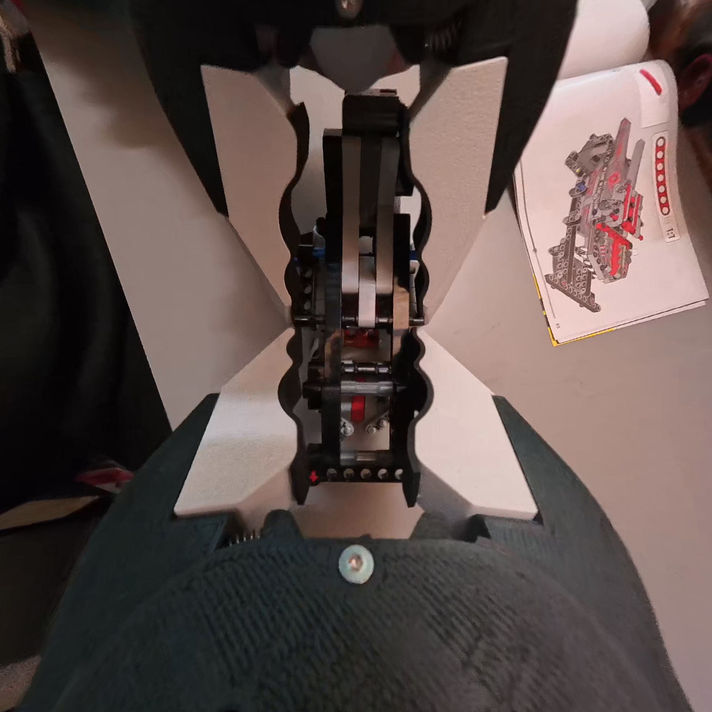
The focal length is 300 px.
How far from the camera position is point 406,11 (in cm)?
6.6

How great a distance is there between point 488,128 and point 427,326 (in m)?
0.139

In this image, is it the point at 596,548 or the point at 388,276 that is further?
the point at 388,276

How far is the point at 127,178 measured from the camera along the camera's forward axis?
0.207 metres

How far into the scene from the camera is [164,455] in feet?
0.237

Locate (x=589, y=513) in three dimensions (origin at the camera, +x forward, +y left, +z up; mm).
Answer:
(61, -48, -32)

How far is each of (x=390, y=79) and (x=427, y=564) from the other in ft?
0.970

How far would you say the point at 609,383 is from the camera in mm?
222

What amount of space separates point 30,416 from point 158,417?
0.083 metres

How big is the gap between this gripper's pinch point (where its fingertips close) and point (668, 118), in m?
0.284

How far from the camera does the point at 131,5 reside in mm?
69

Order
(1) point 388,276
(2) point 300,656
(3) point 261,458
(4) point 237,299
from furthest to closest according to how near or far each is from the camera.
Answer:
(4) point 237,299 → (1) point 388,276 → (3) point 261,458 → (2) point 300,656

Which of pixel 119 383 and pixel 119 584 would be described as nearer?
pixel 119 584

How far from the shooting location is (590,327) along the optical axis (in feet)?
0.732

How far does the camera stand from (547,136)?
213mm

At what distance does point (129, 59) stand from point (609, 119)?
342 millimetres

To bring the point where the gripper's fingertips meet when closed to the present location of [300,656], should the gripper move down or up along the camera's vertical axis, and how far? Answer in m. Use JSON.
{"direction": "down", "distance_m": 0.055}

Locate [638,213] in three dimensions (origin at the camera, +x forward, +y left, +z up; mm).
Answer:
(227, -215, 108)

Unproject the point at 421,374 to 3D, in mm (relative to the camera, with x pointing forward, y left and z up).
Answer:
(102, -22, -6)

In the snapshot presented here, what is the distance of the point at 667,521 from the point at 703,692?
125 millimetres

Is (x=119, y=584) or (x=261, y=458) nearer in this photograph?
(x=119, y=584)

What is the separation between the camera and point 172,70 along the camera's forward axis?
0.077m

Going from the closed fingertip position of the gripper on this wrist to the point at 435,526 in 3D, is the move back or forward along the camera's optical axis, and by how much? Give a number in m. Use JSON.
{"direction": "back", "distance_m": 0.094}

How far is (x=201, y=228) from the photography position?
209 millimetres

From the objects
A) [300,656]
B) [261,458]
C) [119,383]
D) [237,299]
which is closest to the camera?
[300,656]

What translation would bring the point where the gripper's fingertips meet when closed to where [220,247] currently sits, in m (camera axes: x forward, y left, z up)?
(0.057, 0.095, 0.061)

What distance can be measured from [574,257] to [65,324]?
1.206 ft
